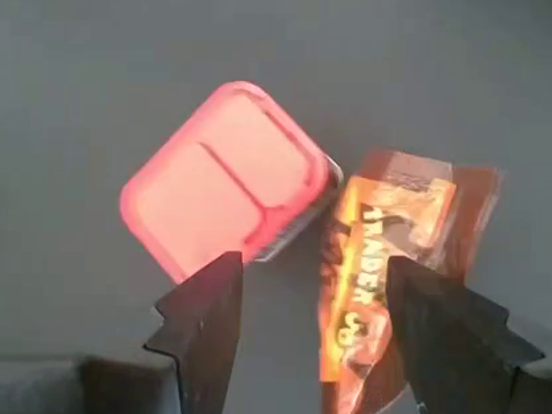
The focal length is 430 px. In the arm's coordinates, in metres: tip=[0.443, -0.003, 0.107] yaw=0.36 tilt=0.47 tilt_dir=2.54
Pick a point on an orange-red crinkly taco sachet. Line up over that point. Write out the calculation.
Orange-red crinkly taco sachet: pixel (378, 280)
Where the gripper would land: (330, 260)
Offset right in the picture: about 0.014 m
Offset up in the picture: about -0.004 m
Picture right, in the arm's axes = (cos(yaw), sin(yaw)) = (cos(0.36), sin(0.36)) = (0.936, 0.352)
Picture up, in the arm's axes = (-sin(yaw), cos(yaw)) = (-0.352, 0.936)
Move = offset right * picture right + offset up * picture up = 0.014 * (0.936, 0.352) + (-0.004) * (-0.352, 0.936) = (0.015, 0.001) m
Target = tip + move = (0.443, -0.003) + (0.015, 0.001) = (0.458, -0.002) m
Distance to move = sqrt(0.015^2 + 0.001^2) = 0.015 m
Lined up before moving (within 0.02 m)? 0.015 < 0.02, so yes
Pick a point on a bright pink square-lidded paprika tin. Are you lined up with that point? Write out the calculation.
Bright pink square-lidded paprika tin: pixel (226, 181)
Where the gripper would land: (330, 260)
Offset right in the picture: about -0.036 m
Offset up in the picture: about 0.024 m
Picture right, in the arm's axes = (cos(yaw), sin(yaw)) = (cos(0.36), sin(0.36)) = (0.936, 0.352)
Picture up, in the arm's axes = (-sin(yaw), cos(yaw)) = (-0.352, 0.936)
Move = offset right * picture right + offset up * picture up = -0.036 * (0.936, 0.352) + 0.024 * (-0.352, 0.936) = (-0.042, 0.010) m
Target = tip + move = (0.443, -0.003) + (-0.042, 0.010) = (0.401, 0.007) m
Distance to move = sqrt((-0.042)^2 + 0.010^2) = 0.043 m
Lined up (within 0.02 m)? 0.043 >= 0.02, so no
